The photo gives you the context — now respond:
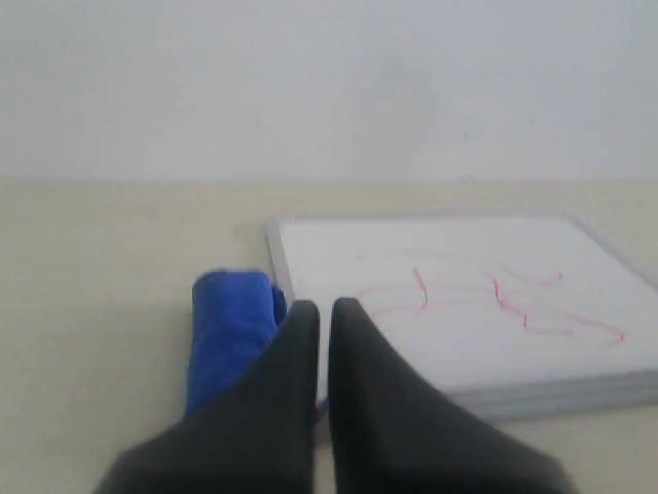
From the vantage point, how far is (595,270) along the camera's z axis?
559mm

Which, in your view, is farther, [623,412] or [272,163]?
[272,163]

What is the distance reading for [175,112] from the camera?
2.059 feet

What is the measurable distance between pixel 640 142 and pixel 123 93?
0.726 m

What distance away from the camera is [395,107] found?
0.672m

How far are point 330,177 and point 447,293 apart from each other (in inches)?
10.83

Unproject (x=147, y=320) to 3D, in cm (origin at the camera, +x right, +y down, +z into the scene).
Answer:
(-15.4, 8.3, 43.7)

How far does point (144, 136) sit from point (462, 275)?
417mm

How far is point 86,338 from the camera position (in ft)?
1.359

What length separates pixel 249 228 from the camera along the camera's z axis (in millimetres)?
590

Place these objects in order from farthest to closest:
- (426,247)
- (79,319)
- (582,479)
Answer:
(426,247) → (79,319) → (582,479)

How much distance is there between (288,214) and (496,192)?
310 millimetres

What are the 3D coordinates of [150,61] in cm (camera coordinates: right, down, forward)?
(-20.5, -18.9, 59.2)

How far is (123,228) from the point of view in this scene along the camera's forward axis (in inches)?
22.33

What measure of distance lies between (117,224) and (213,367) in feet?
0.979

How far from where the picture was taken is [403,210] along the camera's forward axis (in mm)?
660

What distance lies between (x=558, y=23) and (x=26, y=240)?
2.218 ft

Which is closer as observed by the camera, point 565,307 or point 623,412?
point 623,412

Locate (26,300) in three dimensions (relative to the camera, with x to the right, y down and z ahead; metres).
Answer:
(-0.264, 0.067, 0.450)

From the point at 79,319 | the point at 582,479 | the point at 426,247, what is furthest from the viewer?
the point at 426,247

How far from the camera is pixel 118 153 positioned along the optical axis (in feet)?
2.103

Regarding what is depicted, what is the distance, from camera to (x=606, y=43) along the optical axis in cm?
67.4
